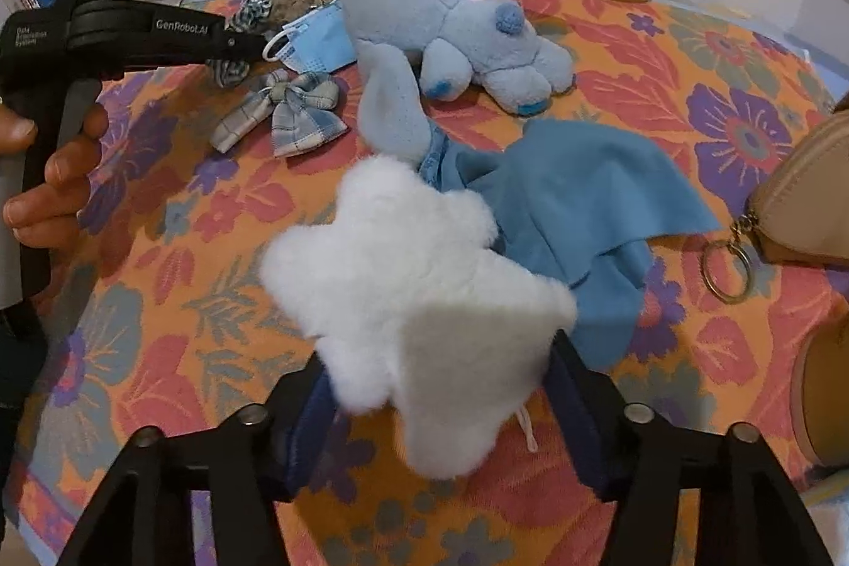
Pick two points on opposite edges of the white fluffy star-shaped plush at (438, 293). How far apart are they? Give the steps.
Actual span ≈ 6.5 cm
Edge pixels: (333, 392), (495, 240)
Span in pixels = √((495 − 333)² + (392 − 240)²) = 222 px
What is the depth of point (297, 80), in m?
0.186
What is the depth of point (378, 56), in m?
0.171
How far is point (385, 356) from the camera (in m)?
0.101
